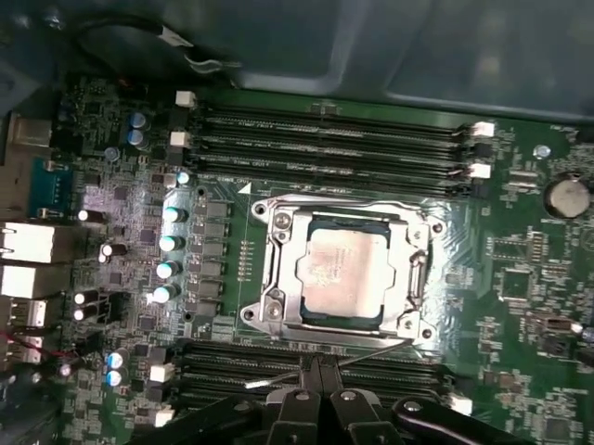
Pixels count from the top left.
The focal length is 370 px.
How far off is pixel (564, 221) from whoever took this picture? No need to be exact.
About 20 cm
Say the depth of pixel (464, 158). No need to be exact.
About 19 cm
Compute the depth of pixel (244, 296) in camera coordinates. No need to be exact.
About 20 cm
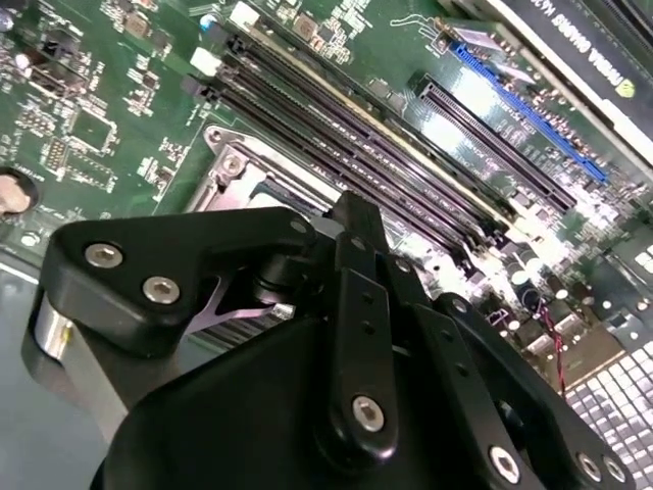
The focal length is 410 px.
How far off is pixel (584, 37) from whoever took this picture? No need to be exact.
About 9 cm
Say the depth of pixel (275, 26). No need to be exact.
About 15 cm
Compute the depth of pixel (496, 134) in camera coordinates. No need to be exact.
About 17 cm
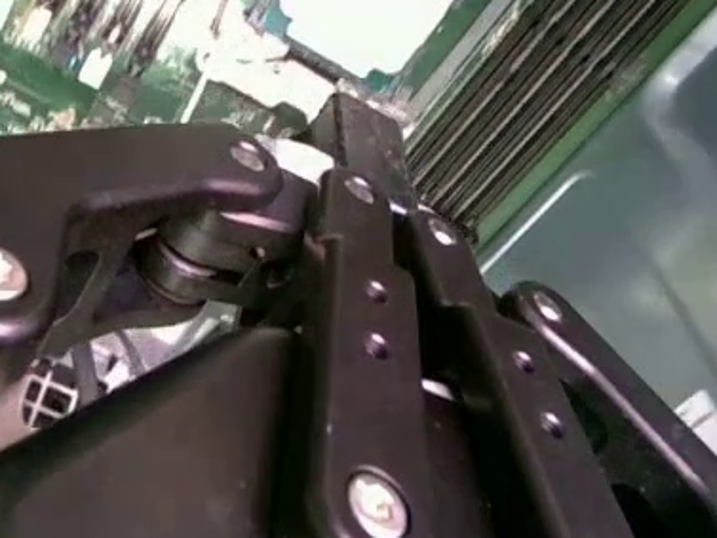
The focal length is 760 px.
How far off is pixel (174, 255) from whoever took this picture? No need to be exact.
About 11 cm
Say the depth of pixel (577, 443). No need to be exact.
About 9 cm
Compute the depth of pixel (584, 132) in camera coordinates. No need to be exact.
About 25 cm
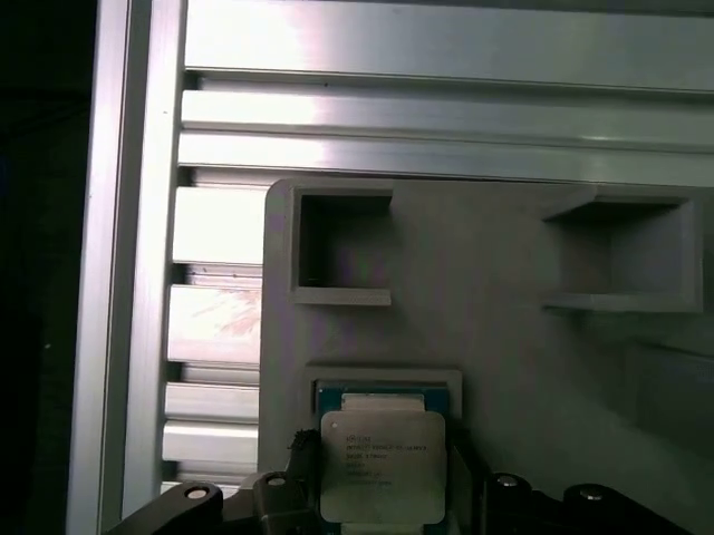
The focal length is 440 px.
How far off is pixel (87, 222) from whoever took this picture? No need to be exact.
About 18 cm
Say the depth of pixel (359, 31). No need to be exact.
About 18 cm
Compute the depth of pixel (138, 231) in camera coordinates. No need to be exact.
About 18 cm
